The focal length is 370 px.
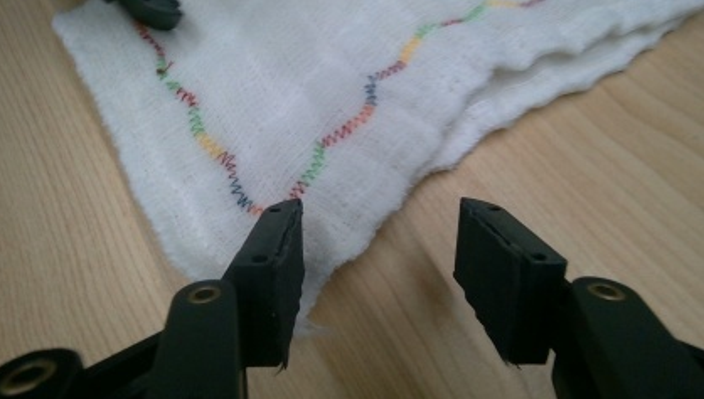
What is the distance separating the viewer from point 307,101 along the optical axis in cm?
12.0

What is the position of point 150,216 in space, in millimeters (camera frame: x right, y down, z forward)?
(-67, 6, 120)

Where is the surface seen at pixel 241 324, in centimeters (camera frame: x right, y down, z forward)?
(-2.0, 2.2, 6.5)

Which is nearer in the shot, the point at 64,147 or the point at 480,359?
the point at 480,359

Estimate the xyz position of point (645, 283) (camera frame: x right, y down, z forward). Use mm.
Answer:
(95, 27, 118)

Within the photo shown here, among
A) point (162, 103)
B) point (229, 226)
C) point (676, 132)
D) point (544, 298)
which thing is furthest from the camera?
point (676, 132)

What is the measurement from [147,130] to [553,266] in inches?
5.00

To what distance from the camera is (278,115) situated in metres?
0.118

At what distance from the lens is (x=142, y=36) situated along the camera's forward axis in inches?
5.66

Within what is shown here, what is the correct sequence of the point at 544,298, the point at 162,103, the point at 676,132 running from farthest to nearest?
the point at 676,132, the point at 162,103, the point at 544,298

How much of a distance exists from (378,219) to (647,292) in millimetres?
92

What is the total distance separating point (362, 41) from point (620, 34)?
0.110m

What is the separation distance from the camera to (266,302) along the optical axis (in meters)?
0.065

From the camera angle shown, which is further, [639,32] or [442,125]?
[639,32]

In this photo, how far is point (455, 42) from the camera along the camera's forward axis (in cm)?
14.0

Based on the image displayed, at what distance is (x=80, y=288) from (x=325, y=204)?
8.2cm

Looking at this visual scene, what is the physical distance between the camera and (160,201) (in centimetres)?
11.7

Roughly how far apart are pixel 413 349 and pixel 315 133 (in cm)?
7.1

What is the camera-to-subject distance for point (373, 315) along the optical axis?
0.366ft

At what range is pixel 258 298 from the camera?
0.214 ft

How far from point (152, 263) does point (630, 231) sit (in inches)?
6.27

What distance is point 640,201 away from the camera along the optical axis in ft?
0.423
